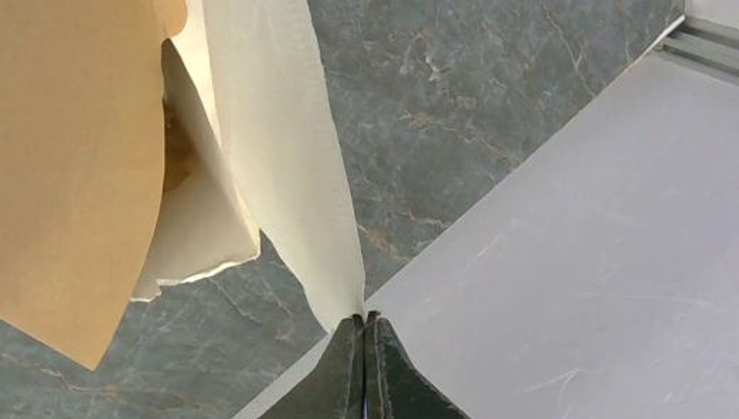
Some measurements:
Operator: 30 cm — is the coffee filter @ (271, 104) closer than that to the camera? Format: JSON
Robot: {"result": true}
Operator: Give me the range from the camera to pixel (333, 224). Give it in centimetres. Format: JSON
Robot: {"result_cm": 15.2}
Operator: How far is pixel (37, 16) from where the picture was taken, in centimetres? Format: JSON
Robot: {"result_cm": 16.1}
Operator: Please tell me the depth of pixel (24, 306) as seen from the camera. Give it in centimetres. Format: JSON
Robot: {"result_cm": 17.9}
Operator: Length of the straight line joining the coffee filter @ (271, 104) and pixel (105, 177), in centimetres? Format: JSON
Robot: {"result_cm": 6.9}
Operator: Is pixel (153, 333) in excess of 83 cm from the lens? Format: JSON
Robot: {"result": false}
